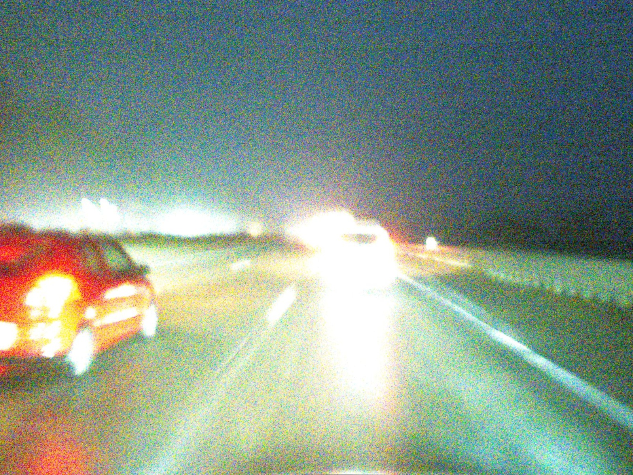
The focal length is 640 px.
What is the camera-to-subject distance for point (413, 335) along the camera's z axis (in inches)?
400

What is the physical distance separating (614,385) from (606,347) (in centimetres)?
256

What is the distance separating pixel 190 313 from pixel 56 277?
21.4ft

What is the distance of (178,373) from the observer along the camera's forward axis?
7209 millimetres

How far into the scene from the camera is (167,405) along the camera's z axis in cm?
596

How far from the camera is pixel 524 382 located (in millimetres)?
6811

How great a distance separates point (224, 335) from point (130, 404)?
151 inches

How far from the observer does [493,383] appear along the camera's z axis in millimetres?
6809

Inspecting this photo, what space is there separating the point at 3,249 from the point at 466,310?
32.6 feet

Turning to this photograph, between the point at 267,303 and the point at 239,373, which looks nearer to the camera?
the point at 239,373

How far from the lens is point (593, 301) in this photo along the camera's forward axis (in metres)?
14.8

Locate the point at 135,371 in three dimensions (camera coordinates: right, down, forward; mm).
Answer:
(-2057, 1452, 7379)

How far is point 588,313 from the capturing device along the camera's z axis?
1373 cm

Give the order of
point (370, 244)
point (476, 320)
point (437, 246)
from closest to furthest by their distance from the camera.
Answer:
point (476, 320) < point (370, 244) < point (437, 246)

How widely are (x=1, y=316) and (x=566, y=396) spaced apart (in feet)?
17.1

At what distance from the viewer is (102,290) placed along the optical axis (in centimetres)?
734

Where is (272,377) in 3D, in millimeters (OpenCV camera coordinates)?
(-474, 1452, 6989)

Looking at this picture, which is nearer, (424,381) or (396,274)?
(424,381)

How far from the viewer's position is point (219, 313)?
41.4 ft

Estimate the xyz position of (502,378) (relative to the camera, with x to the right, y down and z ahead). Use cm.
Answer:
(207, 149, 704)

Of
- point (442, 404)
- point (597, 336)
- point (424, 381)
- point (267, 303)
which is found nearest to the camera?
point (442, 404)

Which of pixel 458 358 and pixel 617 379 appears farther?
pixel 458 358

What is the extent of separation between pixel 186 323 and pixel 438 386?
5564 mm
